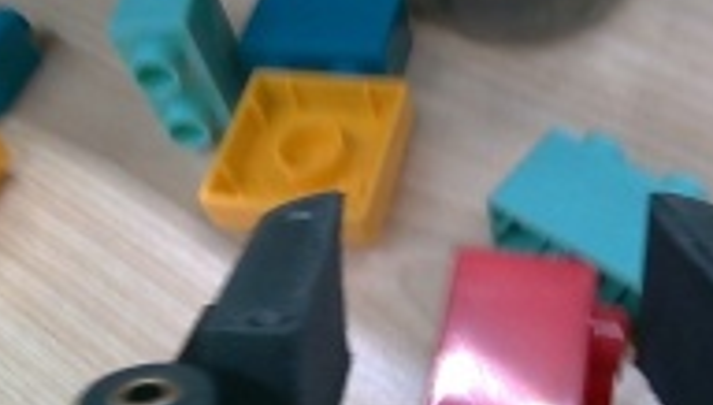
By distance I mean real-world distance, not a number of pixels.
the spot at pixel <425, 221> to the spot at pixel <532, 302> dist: 50 millimetres
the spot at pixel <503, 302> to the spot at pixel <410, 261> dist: 44 millimetres
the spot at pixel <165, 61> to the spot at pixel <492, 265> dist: 77 millimetres
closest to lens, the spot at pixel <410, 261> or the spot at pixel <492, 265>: the spot at pixel <492, 265>
